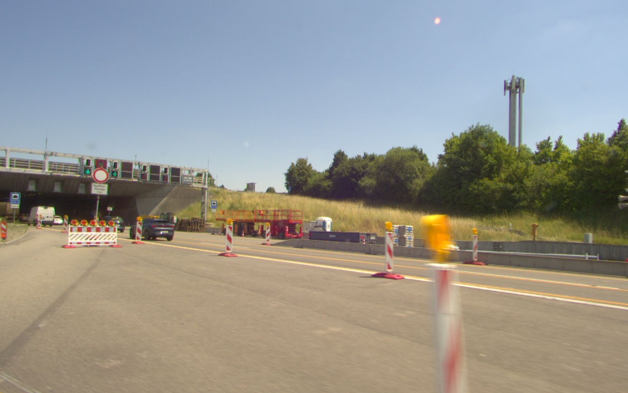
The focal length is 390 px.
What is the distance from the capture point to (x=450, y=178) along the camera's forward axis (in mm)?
52349

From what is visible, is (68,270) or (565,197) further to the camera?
(565,197)

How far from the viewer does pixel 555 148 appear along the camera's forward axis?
49.8m

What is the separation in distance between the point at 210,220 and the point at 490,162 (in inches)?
1632

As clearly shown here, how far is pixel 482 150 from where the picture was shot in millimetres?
51836

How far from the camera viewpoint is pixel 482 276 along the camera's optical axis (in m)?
12.6

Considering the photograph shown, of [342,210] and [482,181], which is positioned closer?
[482,181]

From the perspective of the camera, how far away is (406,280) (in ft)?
35.5

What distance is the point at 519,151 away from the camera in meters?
53.1

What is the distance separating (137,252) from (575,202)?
4101 centimetres

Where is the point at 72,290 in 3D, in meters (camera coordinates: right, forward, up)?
(-4.81, 8.12, -1.82)

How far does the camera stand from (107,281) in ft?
30.8

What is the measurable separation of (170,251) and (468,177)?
4039cm

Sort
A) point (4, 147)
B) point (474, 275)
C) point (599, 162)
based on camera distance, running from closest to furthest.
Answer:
1. point (474, 275)
2. point (599, 162)
3. point (4, 147)

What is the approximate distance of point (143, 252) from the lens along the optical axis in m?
17.7

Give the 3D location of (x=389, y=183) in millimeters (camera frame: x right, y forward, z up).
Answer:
(11949, 61890, 2058)

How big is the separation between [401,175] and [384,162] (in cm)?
395

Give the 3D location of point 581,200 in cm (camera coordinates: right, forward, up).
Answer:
(2764, 3924, -43)

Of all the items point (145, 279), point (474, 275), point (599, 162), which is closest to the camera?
point (145, 279)

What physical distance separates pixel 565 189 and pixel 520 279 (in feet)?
112

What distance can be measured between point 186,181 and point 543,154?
4948cm

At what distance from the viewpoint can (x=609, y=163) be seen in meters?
37.4

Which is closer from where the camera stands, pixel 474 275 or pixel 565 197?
pixel 474 275
